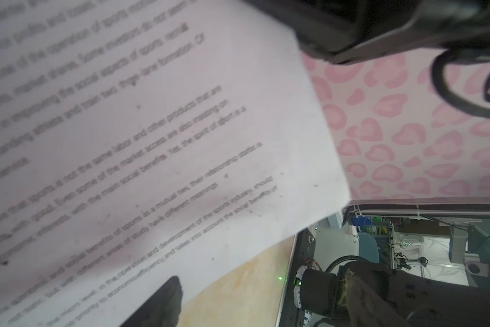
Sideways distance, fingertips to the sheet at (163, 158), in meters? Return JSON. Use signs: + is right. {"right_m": -0.046}
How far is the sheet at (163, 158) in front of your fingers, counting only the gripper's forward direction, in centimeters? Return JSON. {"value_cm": 2.5}
